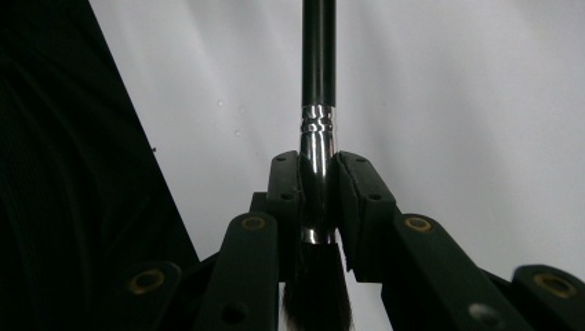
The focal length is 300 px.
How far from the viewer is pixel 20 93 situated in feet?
0.83

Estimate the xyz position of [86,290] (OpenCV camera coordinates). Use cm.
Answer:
(-17.5, 10.6, 25.2)

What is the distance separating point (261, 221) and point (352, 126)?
4.89 inches

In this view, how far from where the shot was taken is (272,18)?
18.6cm

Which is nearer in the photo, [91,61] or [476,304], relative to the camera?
[476,304]

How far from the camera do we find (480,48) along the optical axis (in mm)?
172

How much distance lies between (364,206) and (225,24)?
0.537ft

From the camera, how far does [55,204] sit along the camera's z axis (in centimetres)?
24.1

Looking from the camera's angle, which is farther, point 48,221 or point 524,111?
point 48,221

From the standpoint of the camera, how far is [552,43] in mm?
167

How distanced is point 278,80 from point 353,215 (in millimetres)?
129

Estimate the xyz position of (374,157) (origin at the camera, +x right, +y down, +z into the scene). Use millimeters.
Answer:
(50, -4, 181)

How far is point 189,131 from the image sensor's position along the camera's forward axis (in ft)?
0.64

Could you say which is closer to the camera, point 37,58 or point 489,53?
point 489,53

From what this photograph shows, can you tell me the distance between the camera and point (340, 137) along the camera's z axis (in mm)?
183

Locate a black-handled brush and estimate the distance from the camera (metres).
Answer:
[318, 83], 0.094 metres

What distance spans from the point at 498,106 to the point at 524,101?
0.047ft

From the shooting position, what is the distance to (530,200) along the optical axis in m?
0.17
